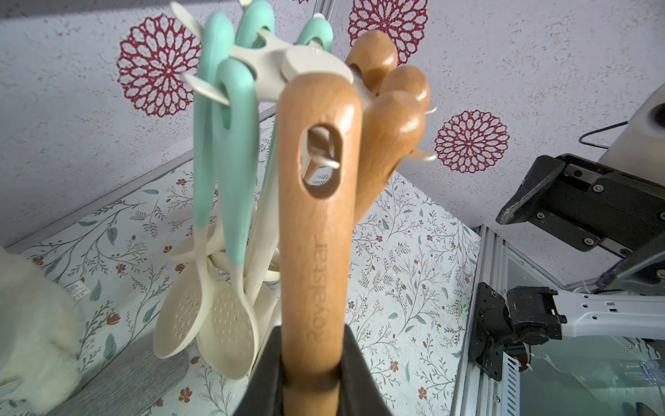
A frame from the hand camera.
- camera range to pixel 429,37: 0.57 m
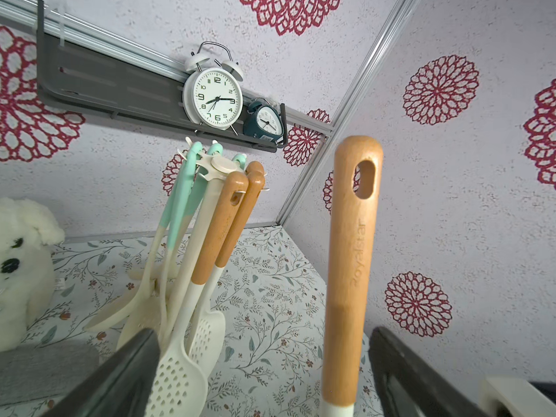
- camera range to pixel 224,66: 0.44 m
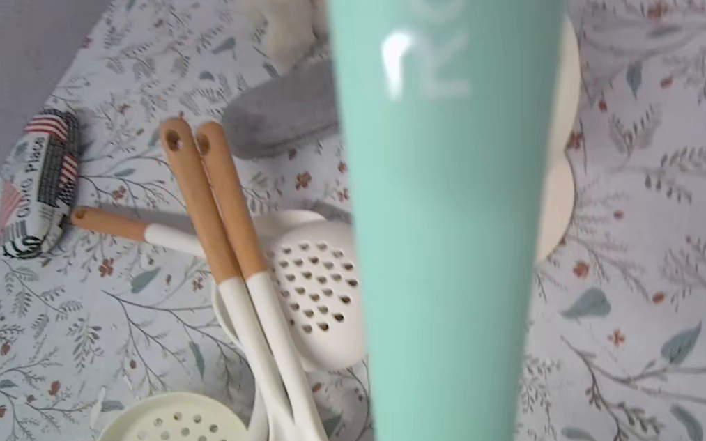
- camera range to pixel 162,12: 0.64 m
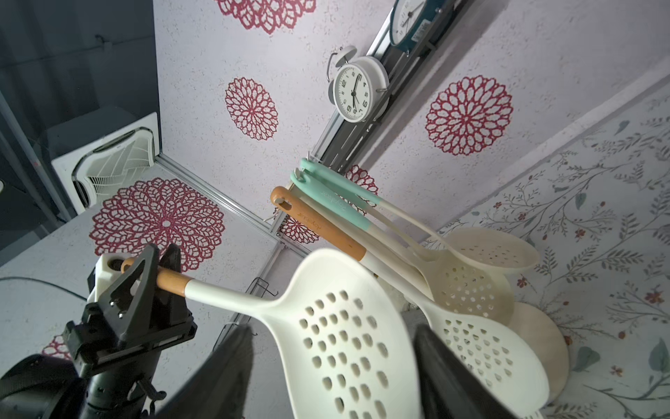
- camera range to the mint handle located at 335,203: 0.28 m
